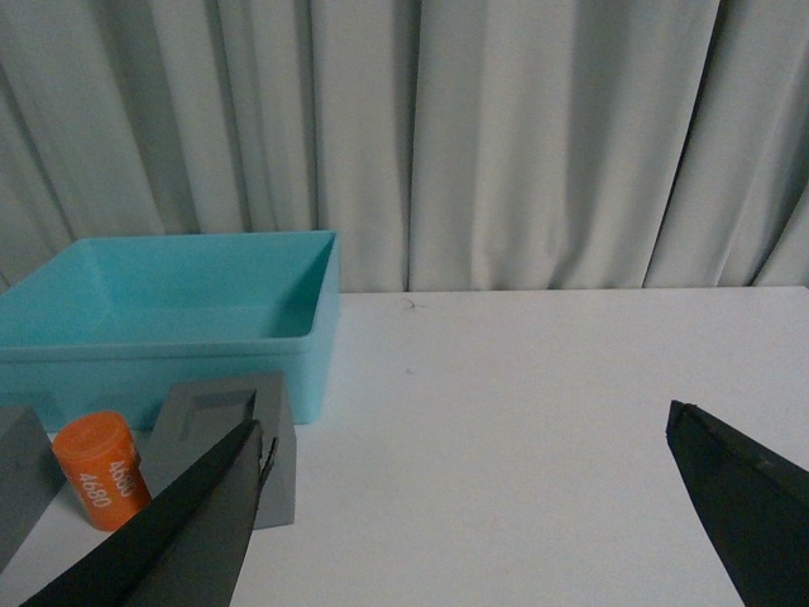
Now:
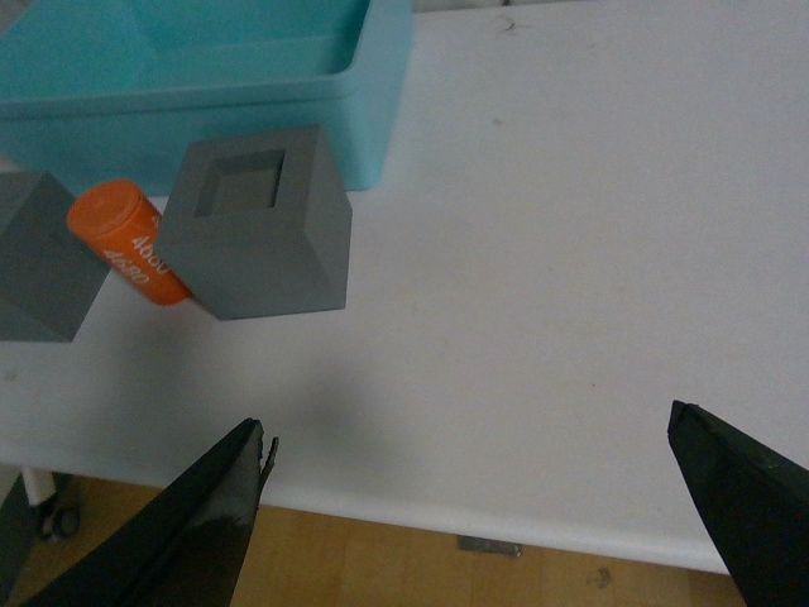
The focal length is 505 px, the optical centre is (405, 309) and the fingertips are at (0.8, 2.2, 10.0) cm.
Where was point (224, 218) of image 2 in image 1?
[197, 443]
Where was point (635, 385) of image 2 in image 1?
[538, 569]
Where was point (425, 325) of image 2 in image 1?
[365, 533]
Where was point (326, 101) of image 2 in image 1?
[289, 355]
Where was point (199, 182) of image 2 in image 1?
[182, 414]
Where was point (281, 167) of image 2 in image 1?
[249, 403]
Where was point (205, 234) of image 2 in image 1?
[182, 456]
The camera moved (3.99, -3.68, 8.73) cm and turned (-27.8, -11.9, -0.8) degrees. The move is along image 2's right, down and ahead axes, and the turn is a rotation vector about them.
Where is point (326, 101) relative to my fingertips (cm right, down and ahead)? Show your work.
Same point in image 1: (289, 355)
Lens distortion: small
With the camera's turn undone = (289, 355) rotated by (27.8, 11.9, 0.8) degrees = (394, 99)
Parallax in x = 394 − 326 = 68 px
Pixels from centre = 394 − 405 = -11 px
Depth = (focal length × move right − pixels from centre × move ahead) ÷ parallax = (505 × 3.99 − (-11) × 8.73) ÷ 68 = (2014.95 − (-96.03)) ÷ 68 = 2110.98 ÷ 68 = 31.0 cm
Right of the camera = (x − centre x) × depth ÷ focal length = (326 − 405) × 31.0 ÷ 505 = -4.8 cm
Down from the camera = (y − centre y) × depth ÷ focal length = (101 − 309) × 31.0 ÷ 505 = -12.8 cm
Offset = (right, down, depth) − fingertips = (-4.8, -12.8, 31.0) − (0.8, 2.2, 10.0) = (-5.6, -15.0, 21.0) cm
Is that point where the fingertips would close? no
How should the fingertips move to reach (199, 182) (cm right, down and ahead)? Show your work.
Same point in image 1: (182, 414)
Lens distortion: small
With the camera's turn undone = (182, 414) rotated by (27.8, 11.9, 0.8) degrees = (297, 162)
Parallax in x = 297 − 199 = 98 px
Pixels from centre = 297 − 405 = -108 px
Depth = (focal length × move right − pixels from centre × move ahead) ÷ parallax = (505 × 3.99 − (-108) × 8.73) ÷ 98 = (2014.95 − (-942.84)) ÷ 98 = 2957.79 ÷ 98 = 30.2 cm
Right of the camera = (x − centre x) × depth ÷ focal length = (199 − 405) × 30.2 ÷ 505 = -12.3 cm
Down from the camera = (y − centre y) × depth ÷ focal length = (182 − 309) × 30.2 ÷ 505 = -7.6 cm
Offset = (right, down, depth) − fingertips = (-12.3, -7.6, 30.2) − (0.8, 2.2, 10.0) = (-13.1, -9.8, 20.2) cm
Is that point where the fingertips would close? no
